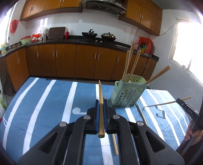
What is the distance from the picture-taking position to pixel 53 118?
223 millimetres

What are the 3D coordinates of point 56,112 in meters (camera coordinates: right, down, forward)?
(-0.171, 0.114, 0.249)

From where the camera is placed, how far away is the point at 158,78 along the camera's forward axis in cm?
160.4

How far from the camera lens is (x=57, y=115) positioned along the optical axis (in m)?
0.241

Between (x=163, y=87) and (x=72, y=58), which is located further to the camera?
(x=163, y=87)

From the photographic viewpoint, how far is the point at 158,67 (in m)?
1.574

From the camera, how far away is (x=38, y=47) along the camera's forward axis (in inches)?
38.89

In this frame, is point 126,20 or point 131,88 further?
point 126,20

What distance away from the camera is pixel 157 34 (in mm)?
1377

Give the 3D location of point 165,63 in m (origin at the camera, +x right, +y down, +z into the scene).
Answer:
(1.544, -0.471, 1.351)

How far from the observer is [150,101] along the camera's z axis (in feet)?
1.374

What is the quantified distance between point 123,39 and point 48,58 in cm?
180.0

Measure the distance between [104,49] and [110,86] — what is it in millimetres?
1030

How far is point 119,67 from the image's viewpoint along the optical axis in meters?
1.564

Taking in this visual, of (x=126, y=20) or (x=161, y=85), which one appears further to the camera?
(x=161, y=85)

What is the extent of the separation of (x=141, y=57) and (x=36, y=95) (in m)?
1.817

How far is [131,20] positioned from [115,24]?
0.440m
